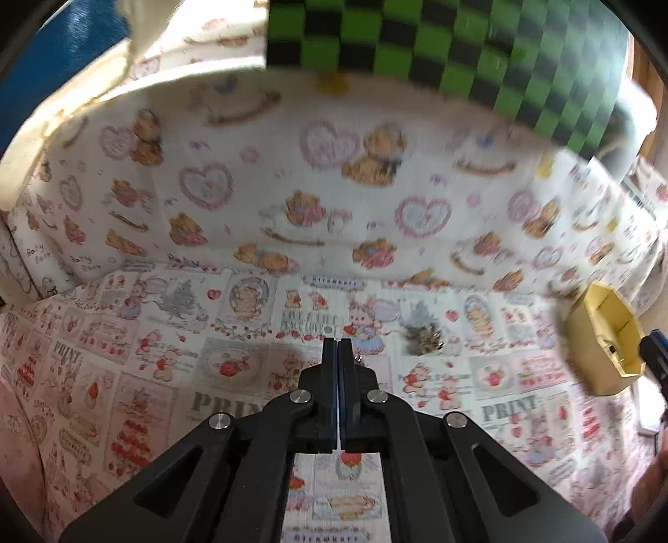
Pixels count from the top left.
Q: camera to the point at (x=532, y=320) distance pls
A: Approx. 7.0 in.
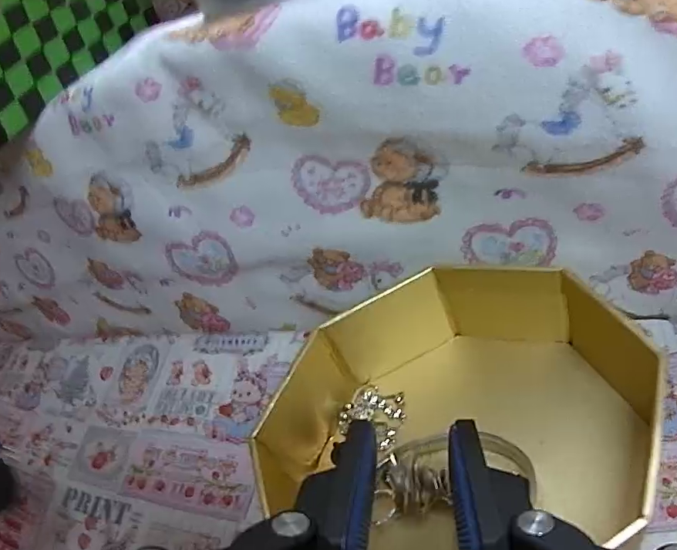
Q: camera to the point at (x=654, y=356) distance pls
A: Approx. 4.2 in.
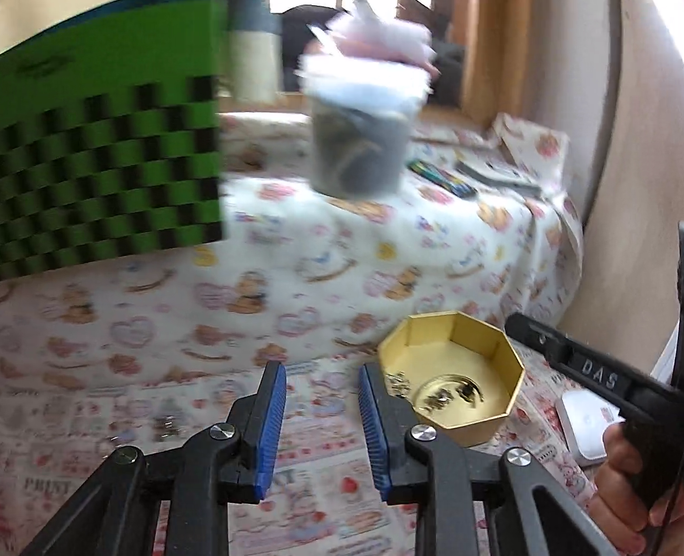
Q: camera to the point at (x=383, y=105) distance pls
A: Approx. 7.5 in.
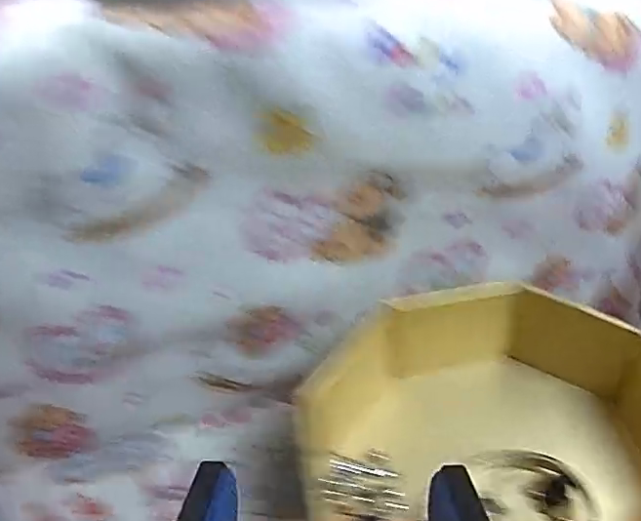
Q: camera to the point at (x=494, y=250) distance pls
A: Approx. 8.8 in.
